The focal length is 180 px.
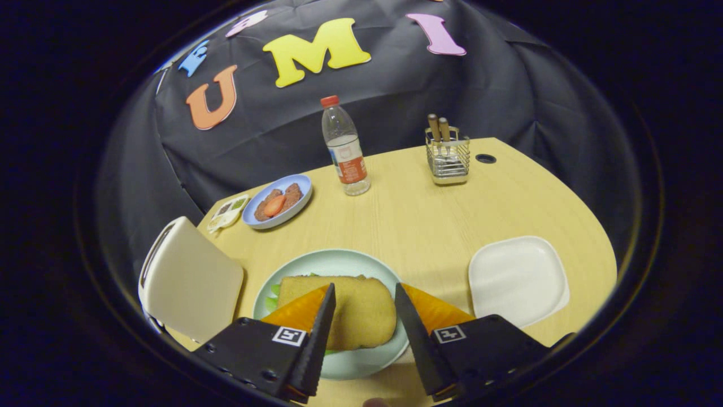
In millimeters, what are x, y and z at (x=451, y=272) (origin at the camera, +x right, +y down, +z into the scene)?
(110, 98, 205)

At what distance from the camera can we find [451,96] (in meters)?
0.512

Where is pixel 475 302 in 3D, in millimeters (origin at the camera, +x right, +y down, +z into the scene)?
(124, 124, 151)

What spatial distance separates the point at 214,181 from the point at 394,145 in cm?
86.7

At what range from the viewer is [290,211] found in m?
0.359

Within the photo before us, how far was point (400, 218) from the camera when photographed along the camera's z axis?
309 mm

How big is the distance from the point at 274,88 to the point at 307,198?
1.775ft

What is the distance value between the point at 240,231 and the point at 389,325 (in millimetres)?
440

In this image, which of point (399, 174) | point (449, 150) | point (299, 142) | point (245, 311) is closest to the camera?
point (245, 311)

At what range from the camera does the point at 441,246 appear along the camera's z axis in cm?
24.2

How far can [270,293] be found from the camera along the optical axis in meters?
0.204

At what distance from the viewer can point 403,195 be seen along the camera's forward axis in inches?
14.03

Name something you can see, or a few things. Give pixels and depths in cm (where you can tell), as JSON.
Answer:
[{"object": "pale green plate", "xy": [339, 263], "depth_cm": 24.1}, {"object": "white tray", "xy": [517, 279]}, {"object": "blue plate", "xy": [278, 202], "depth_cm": 40.6}, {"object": "wire caddy", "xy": [447, 156]}, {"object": "water bottle", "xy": [344, 148]}, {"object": "table", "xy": [418, 220], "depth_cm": 29.4}]

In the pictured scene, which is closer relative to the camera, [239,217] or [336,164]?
[336,164]

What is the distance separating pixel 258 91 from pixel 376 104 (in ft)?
1.558

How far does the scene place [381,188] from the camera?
15.45 inches

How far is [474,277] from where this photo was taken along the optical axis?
0.586 ft

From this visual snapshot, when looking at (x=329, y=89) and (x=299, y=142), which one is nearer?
(x=329, y=89)
